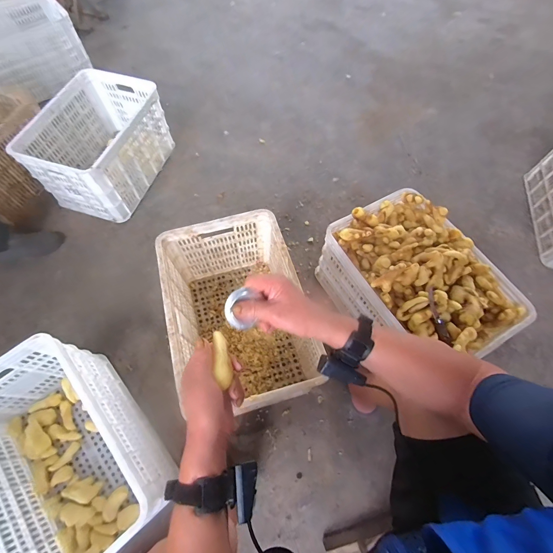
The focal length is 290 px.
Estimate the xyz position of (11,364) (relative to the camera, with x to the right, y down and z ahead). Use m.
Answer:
(-0.657, 0.220, 0.690)

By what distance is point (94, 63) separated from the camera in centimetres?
149.9

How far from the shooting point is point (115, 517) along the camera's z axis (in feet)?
2.32

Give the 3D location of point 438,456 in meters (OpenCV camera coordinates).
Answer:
(0.249, 0.279, 0.444)

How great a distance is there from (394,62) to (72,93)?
5.113 feet

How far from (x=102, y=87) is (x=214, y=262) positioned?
889 millimetres

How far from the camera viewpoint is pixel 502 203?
130.0 centimetres

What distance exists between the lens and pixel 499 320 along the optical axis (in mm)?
778

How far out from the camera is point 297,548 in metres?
0.73

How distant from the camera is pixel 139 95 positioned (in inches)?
45.98

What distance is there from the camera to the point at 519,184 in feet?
4.41

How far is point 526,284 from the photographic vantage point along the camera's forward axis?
3.563ft

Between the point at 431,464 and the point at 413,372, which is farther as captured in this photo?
the point at 431,464

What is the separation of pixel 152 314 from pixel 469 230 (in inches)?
50.20

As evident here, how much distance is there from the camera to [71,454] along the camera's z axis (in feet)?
2.52

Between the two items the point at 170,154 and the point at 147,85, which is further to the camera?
the point at 170,154

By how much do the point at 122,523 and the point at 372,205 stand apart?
1.14 meters

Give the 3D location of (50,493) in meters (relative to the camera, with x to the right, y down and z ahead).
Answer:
(-0.593, 0.567, 0.719)

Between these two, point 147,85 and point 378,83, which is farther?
point 378,83

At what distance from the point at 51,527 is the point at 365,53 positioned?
227.5cm

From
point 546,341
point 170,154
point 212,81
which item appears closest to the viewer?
point 546,341

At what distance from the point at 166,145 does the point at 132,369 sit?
3.104 ft

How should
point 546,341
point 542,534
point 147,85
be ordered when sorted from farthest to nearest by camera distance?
point 147,85 → point 546,341 → point 542,534
